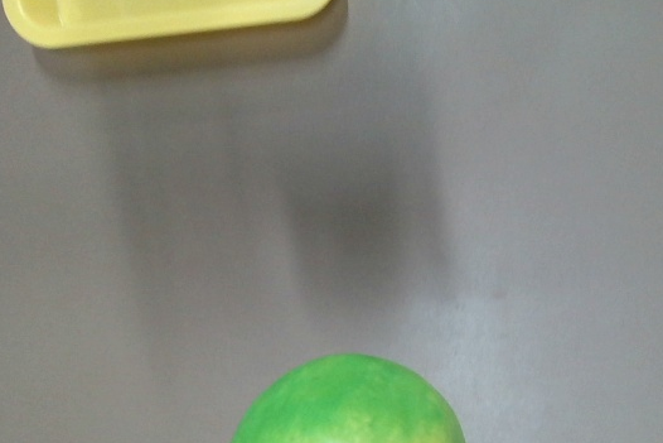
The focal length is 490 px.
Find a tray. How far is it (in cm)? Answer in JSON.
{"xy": [54, 13], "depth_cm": 38.9}
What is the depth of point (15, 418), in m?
0.424
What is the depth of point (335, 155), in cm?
38.2
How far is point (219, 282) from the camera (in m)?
0.398
